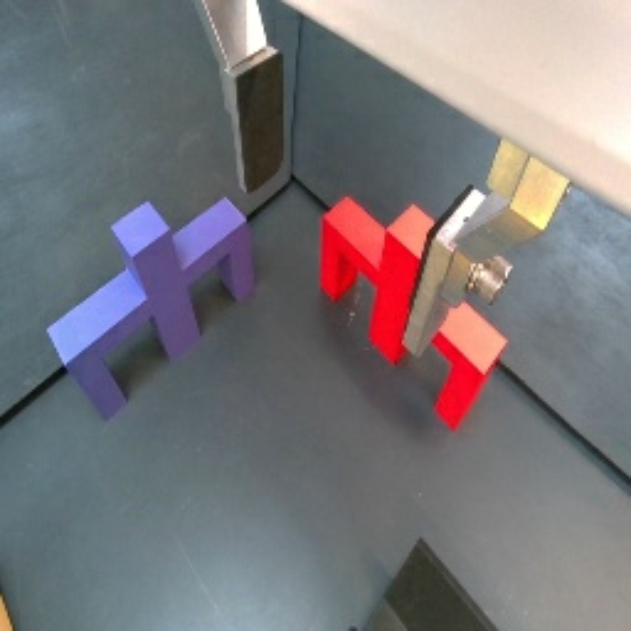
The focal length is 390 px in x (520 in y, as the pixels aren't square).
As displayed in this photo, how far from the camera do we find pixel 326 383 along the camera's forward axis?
12.91 inches

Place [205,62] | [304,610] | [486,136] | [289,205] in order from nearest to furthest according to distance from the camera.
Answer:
[304,610] < [486,136] < [205,62] < [289,205]

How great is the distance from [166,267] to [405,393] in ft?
0.670

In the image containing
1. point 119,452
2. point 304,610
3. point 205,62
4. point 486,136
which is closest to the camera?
point 304,610

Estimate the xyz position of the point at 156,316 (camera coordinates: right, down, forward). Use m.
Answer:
(-0.118, -0.001, 0.300)

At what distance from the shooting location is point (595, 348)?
0.953ft

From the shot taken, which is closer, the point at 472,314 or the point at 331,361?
the point at 472,314

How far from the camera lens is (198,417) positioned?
0.313m

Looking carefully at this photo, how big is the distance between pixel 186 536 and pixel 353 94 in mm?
346

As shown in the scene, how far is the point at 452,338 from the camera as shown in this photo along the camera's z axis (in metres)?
0.267

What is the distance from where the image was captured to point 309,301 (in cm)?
36.8

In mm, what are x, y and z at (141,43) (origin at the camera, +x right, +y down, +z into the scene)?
(-152, -188, 348)

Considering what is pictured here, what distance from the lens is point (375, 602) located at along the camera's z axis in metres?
0.252

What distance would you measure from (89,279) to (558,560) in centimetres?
39.8

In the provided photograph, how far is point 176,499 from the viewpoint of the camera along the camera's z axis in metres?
0.283

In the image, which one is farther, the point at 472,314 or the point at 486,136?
the point at 486,136

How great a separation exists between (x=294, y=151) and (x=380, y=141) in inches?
4.14

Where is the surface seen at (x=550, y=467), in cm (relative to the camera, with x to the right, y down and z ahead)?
(18.6, 8.6, 29.3)

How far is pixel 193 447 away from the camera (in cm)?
30.2

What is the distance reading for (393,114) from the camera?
379mm

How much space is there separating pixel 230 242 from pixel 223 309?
0.200ft

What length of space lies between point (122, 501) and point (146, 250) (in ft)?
0.460

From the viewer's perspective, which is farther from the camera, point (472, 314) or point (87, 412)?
point (87, 412)
